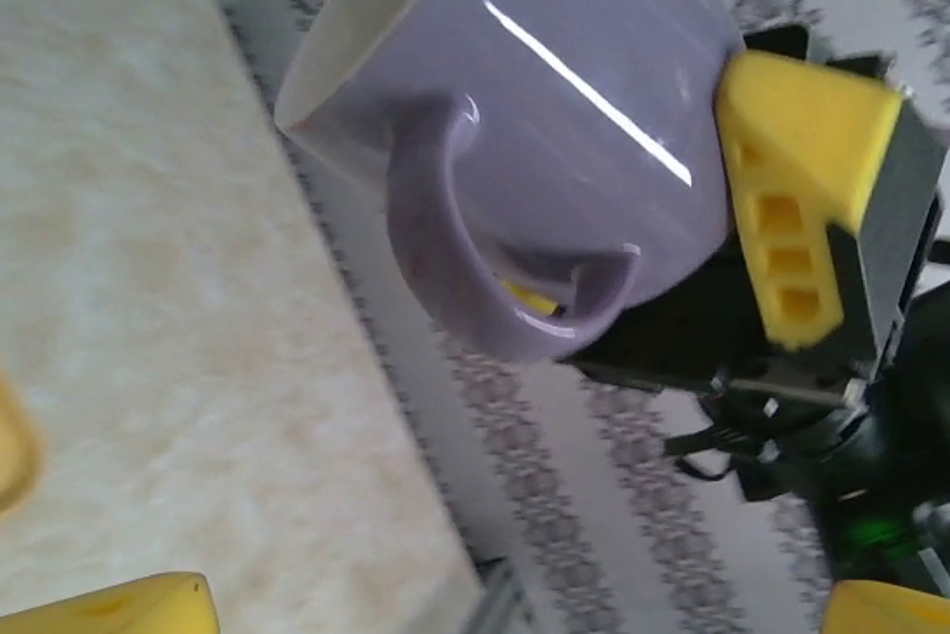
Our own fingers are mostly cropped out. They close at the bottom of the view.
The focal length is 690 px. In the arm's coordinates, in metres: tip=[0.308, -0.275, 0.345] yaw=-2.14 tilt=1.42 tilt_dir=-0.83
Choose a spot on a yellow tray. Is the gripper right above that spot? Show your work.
Yellow tray: pixel (6, 455)
Going straight down, the gripper lands: left of the image
Gap right in the image ≈ 0.028 m
Gap up in the image ≈ 0.176 m
Image right, in the arm's axes = (cos(yaw), sin(yaw)) = (cos(-2.14), sin(-2.14)) = (-0.539, -0.842)
Image up, in the arm's axes = (-sin(yaw), cos(yaw)) = (0.842, -0.539)
Move = gap right × image right + gap up × image up = 0.028 × (-0.539, -0.842) + 0.176 × (0.842, -0.539) = (0.133, -0.118) m
Goal = tip + move = (0.308, -0.275) + (0.133, -0.118) = (0.441, -0.393) m
Distance to move = √(0.133² + (-0.118)²) = 0.178 m
Lined up (within 0.02 m)? 0.178 ≥ 0.02, so no
